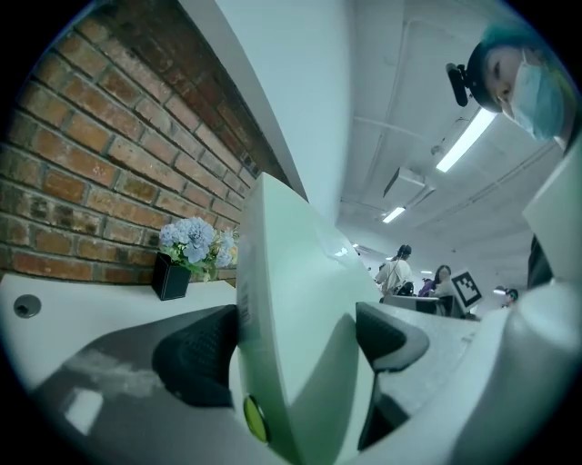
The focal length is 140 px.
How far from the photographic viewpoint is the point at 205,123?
0.309m

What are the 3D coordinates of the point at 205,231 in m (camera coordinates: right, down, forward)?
(-0.196, -0.008, 0.271)

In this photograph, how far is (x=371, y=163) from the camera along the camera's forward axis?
2232 mm

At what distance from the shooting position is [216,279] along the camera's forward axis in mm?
588

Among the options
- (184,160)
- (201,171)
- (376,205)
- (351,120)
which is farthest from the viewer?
(376,205)

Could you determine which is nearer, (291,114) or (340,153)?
(291,114)

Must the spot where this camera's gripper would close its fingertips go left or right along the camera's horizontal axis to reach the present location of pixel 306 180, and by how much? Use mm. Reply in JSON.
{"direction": "right", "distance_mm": 63}

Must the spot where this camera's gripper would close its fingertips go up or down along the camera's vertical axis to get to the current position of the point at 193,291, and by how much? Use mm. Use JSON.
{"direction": "down", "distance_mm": 155}

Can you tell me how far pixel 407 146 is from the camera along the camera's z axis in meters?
1.533

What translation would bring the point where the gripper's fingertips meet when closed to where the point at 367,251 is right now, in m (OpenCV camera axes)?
(2.553, 0.529, 4.344)

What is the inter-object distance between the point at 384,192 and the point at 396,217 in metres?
1.243

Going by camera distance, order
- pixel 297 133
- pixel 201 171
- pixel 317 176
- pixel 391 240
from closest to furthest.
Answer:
pixel 201 171
pixel 297 133
pixel 317 176
pixel 391 240

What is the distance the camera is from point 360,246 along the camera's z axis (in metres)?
4.303

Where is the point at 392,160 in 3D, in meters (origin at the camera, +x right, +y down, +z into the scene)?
(1.726, -1.321, 1.943)

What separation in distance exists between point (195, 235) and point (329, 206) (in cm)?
208.7

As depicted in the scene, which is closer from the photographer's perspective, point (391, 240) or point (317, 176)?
point (317, 176)

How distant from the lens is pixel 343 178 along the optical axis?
2549 millimetres

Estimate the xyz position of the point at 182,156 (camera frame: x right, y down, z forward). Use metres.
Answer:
(-0.322, -0.224, 0.294)

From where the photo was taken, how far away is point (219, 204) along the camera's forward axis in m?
0.489

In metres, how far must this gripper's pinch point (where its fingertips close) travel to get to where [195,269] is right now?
0.316

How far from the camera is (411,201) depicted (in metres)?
2.202

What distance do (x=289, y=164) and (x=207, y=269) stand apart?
59.0 cm

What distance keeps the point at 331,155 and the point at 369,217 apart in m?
3.620

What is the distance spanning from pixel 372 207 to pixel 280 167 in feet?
11.420

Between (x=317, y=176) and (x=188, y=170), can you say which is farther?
(x=317, y=176)

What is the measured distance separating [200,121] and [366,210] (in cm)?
422.3

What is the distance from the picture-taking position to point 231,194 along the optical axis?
52.7 centimetres
